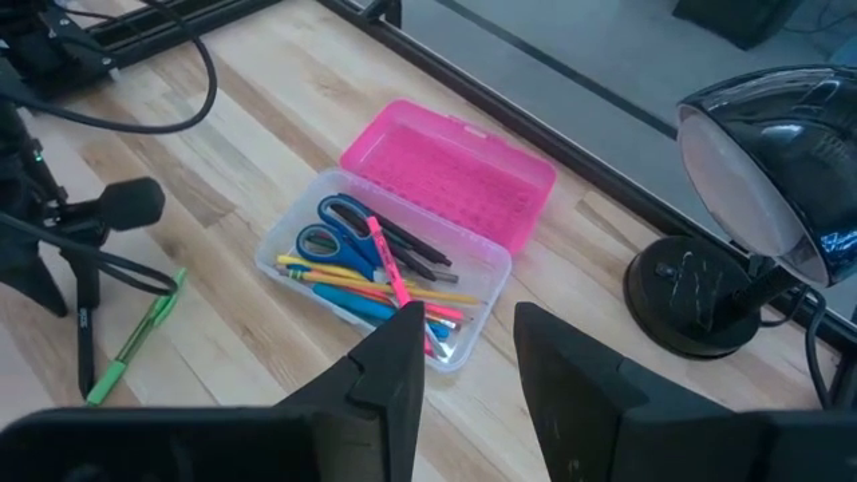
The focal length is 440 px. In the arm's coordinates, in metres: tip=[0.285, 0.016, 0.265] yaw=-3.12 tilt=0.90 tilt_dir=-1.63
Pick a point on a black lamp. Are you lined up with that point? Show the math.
Black lamp: at (750, 201)
Going straight down, the gripper lands at: (409, 443)
Offset right in the picture: about 0.162 m
Offset up in the picture: about 0.092 m
Picture right, in the arm's axes = (cos(yaw), sin(yaw)) = (cos(-3.12), sin(-3.12)) = (-1.000, -0.022)
Picture up, in the arm's axes = (-sin(yaw), cos(yaw)) = (0.022, -1.000)
Move = offset right * picture right + offset up * picture up = 0.162 * (-1.000, -0.022) + 0.092 * (0.022, -1.000) = (-0.160, -0.096) m
Target = tip + move = (0.285, 0.016) + (-0.160, -0.096) = (0.125, -0.080) m
Length of the move = sqrt((-0.160)^2 + (-0.096)^2) = 0.187 m
Lined up (within 0.02 m)? 0.187 >= 0.02, so no
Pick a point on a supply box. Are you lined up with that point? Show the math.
Supply box: at (401, 280)
Going straight down, the gripper lands at: (409, 443)
Offset right in the picture: about -0.012 m
Offset up in the picture: about 0.136 m
Picture right, in the arm's axes = (cos(yaw), sin(yaw)) = (cos(-3.12), sin(-3.12)) = (-1.000, -0.022)
Picture up, in the arm's axes = (-sin(yaw), cos(yaw)) = (0.022, -1.000)
Move = offset right * picture right + offset up * picture up = -0.012 * (-1.000, -0.022) + 0.136 * (0.022, -1.000) = (0.015, -0.136) m
Target = tip + move = (0.285, 0.016) + (0.015, -0.136) = (0.300, -0.120) m
Length of the move = sqrt(0.015^2 + (-0.136)^2) = 0.137 m
Lined up (within 0.02 m)? 0.137 >= 0.02, so no
